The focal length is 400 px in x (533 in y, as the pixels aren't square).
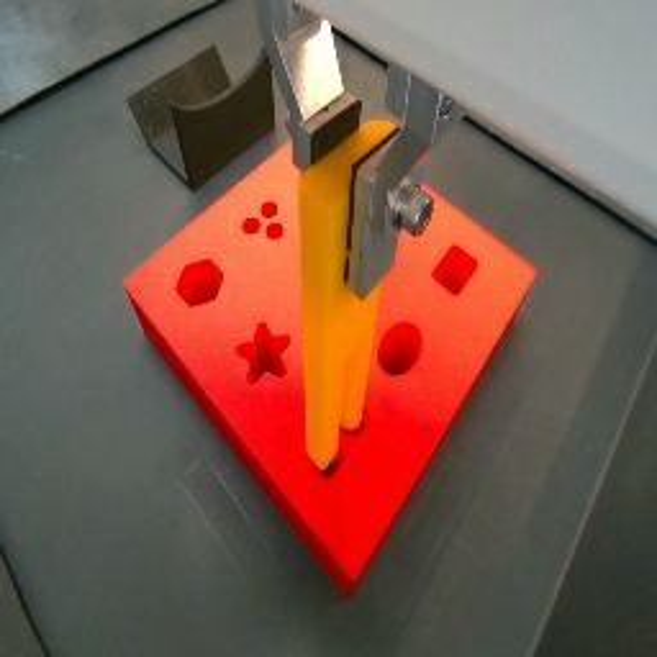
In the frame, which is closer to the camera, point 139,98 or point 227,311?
point 227,311

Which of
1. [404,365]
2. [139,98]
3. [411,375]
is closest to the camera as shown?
[411,375]

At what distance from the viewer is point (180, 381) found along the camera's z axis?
313 millimetres

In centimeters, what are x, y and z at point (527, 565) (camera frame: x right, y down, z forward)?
(13.7, 11.7, 26.4)

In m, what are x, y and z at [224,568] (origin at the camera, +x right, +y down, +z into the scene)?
(-0.062, 0.115, 0.260)

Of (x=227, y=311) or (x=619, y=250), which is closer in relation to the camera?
(x=227, y=311)

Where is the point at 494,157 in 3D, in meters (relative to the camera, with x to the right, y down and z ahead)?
(0.193, -0.145, 0.446)

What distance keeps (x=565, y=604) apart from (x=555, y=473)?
0.068 m

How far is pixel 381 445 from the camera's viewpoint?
247mm

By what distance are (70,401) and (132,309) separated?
0.074 m

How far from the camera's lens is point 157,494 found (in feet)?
0.917

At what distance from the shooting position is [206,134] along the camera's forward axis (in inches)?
15.55

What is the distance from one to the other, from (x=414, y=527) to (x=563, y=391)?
0.504ft

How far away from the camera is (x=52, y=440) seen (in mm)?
294

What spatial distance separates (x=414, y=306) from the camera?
29.3 cm

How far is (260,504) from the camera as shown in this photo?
0.278m

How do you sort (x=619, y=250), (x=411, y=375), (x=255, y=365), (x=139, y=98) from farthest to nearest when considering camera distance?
(x=139, y=98), (x=619, y=250), (x=255, y=365), (x=411, y=375)

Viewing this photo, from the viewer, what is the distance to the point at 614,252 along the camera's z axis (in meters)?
0.387

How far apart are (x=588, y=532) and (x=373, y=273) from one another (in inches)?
9.65

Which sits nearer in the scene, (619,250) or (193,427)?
(193,427)

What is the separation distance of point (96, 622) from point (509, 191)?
0.454 meters

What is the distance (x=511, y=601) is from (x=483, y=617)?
0.068 ft

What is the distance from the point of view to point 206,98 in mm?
468
